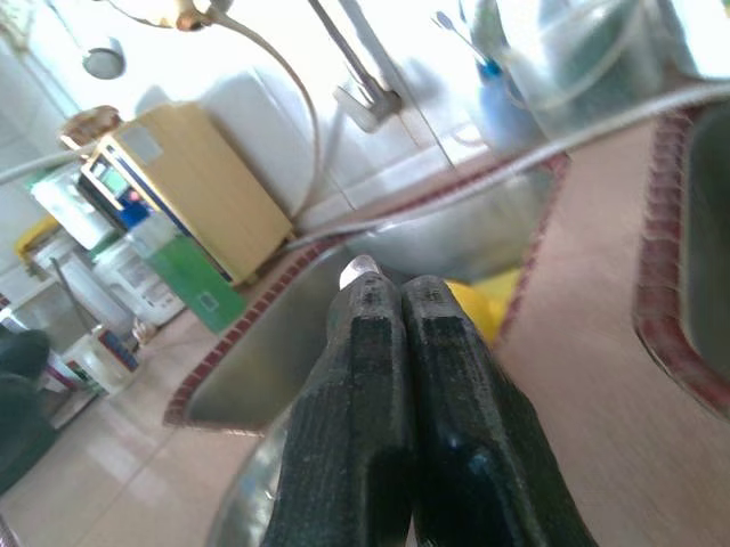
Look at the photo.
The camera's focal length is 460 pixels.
The z-distance from the camera to pixel 508,310 is 265 mm.
The distance between the lens and pixel 248,305 is 617 mm.
Pixel 102,103 has a depth from the camera of 826 mm.
Between pixel 102,103 and pixel 660,32, the distance is 858 mm.
A straight line from pixel 657,408 to pixel 248,305 would be 526 mm long.
Of pixel 657,408 and pixel 660,32, the one sitting further away is pixel 660,32.
The real-world distance between pixel 243,59 and pixel 508,310 is approximately 536 mm.
